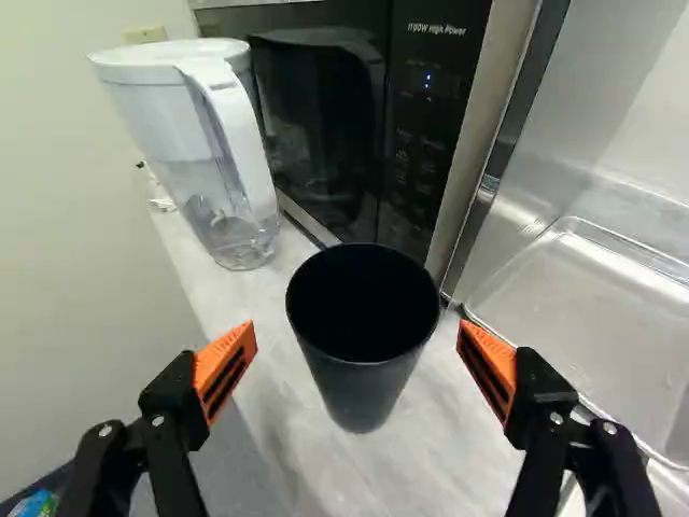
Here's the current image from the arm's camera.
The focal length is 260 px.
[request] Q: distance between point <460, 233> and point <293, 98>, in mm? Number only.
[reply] 238
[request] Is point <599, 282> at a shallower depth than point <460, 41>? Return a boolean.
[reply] false
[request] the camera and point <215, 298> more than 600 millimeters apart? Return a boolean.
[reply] false
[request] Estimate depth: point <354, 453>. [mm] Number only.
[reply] 231
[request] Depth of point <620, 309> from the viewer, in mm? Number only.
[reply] 325
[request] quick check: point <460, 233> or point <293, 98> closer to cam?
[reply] point <460, 233>
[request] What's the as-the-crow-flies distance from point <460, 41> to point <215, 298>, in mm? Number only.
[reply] 375
